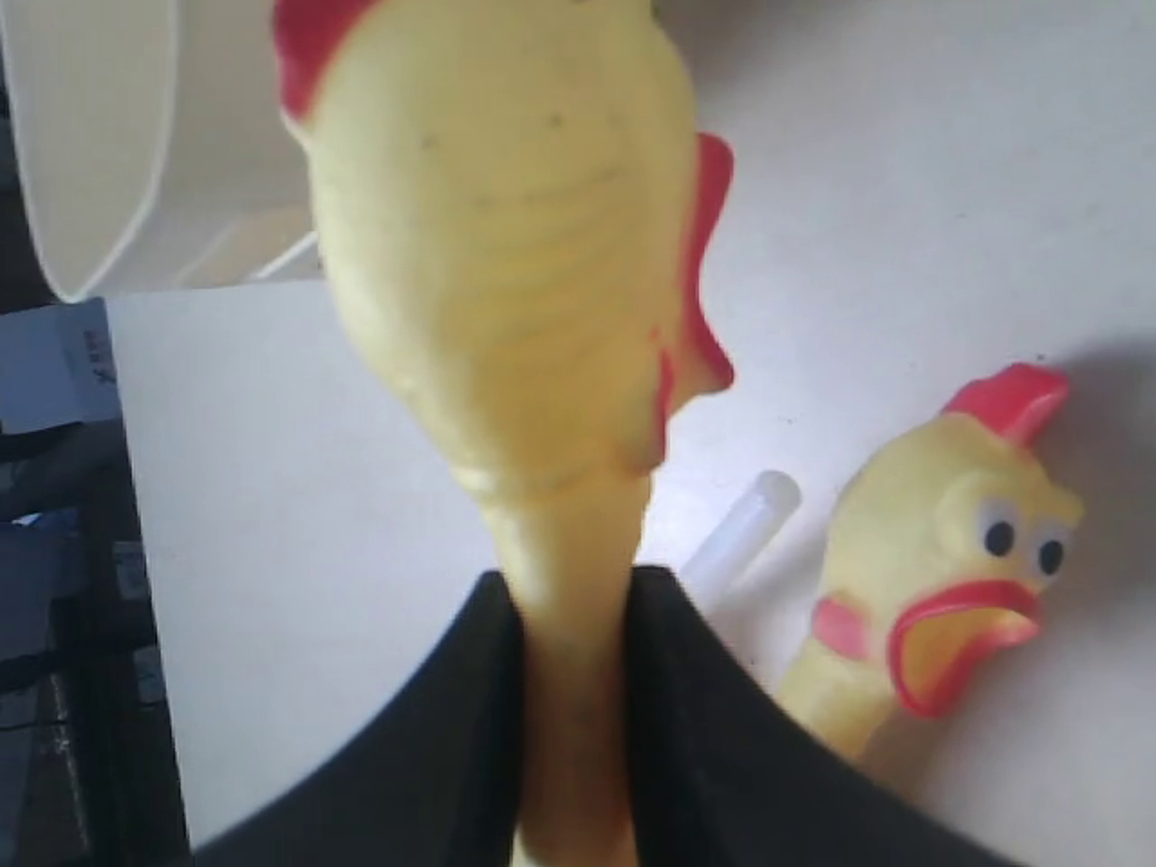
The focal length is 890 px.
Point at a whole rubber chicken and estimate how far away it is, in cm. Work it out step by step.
Pixel: (952, 528)
Opposite edges: (833, 520), (1037, 599)
Size in pixels = √((1037 - 833)² + (599 - 520)²) = 219 px
Real size ≈ 4.4 cm
Distance = focal length × real size / size in pixels = 890 × 4.4 / 219 = 17.9 cm
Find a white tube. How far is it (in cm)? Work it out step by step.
Pixel: (768, 504)
Opposite edges: (721, 523), (758, 554)
Size in pixels = √((758 - 721)² + (554 - 523)²) = 48 px
Real size ≈ 1.4 cm
Distance = focal length × real size / size in pixels = 890 × 1.4 / 48 = 26.0 cm
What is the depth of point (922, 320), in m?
0.217
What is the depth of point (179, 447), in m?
0.701
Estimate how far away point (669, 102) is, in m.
0.102
